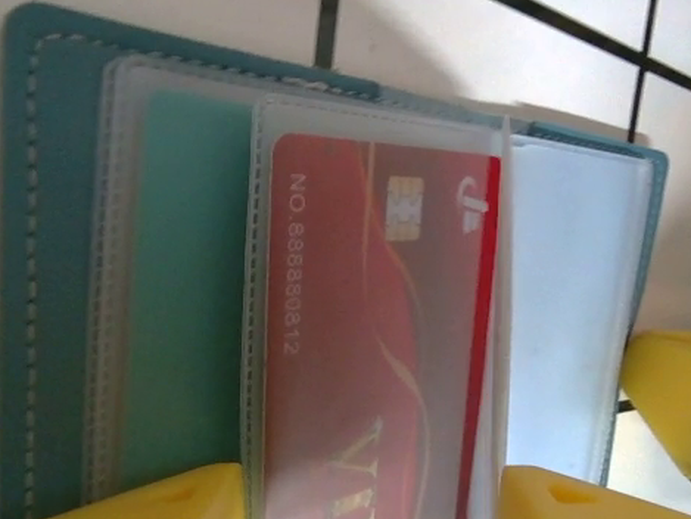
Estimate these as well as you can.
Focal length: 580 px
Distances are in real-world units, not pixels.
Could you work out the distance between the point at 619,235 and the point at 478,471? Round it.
Roughly 8 centimeters.
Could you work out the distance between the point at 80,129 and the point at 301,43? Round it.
Roughly 4 centimeters.
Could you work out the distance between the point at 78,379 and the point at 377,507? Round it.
Roughly 5 centimeters.
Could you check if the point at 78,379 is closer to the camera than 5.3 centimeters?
No.
